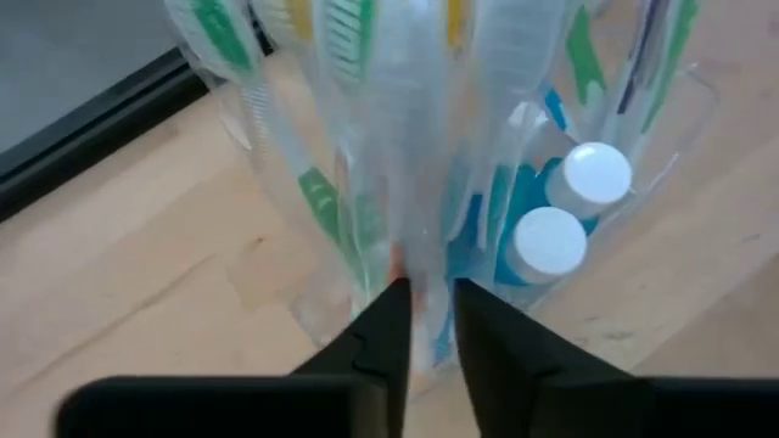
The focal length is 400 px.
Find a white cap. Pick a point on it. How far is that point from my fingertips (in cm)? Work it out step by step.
Where the fingertips would meet: pixel (429, 291), depth ~ 11.0 cm
White cap: pixel (588, 184), depth ~ 12.8 cm
Ahead = object depth - fingertip depth = 12.8 - 11.0 = 1.8 cm
Right of the fingertips ~ 5.4 cm
Down from the fingertips ~ -3.2 cm
Total distance = sqrt(ahead**2 + right**2 + down**2) = sqrt(1.8**2 + 5.4**2 + (-3.2)**2) = 6.5 cm
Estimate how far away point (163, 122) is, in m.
0.279
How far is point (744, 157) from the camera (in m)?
0.218
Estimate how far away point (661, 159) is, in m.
0.224
